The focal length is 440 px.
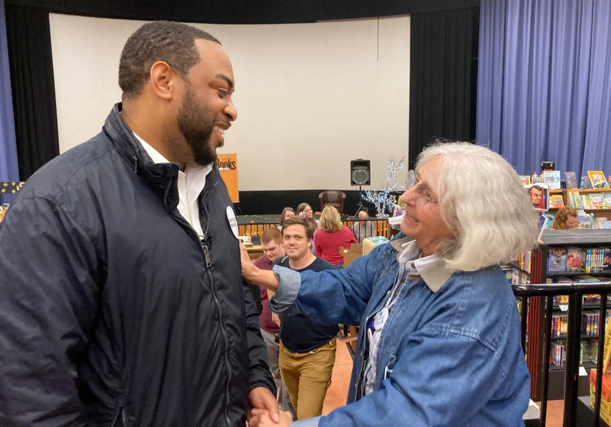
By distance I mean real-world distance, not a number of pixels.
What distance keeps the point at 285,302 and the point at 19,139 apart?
1136 cm

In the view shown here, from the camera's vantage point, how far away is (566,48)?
30.9ft

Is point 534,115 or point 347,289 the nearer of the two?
point 347,289

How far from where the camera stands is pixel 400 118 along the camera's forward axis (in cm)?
1155

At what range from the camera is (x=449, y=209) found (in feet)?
3.71

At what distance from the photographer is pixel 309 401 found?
9.06ft

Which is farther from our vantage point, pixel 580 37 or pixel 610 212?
pixel 580 37

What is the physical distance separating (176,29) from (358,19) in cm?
1143

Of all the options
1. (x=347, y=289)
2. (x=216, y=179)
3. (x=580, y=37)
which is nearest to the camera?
(x=216, y=179)

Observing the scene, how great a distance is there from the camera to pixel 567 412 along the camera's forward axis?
1784 mm

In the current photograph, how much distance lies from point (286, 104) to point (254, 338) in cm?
1104

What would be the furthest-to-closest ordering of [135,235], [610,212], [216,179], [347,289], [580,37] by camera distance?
[580,37], [610,212], [347,289], [216,179], [135,235]

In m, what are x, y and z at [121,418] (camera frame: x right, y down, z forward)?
(-0.40, 0.45, 0.96)

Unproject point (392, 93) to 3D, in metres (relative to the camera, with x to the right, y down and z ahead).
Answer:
(2.29, -3.17, 11.52)

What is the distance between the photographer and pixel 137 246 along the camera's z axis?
927mm

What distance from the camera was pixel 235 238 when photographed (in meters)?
1.23

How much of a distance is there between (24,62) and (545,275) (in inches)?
446

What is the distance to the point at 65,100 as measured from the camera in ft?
34.8

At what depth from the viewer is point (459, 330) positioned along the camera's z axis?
1.00 metres

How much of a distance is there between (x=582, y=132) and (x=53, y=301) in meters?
10.8

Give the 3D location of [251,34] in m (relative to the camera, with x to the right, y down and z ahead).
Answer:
(-1.44, -4.74, 11.54)

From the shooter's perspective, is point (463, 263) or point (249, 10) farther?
point (249, 10)

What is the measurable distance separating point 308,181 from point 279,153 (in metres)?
1.10
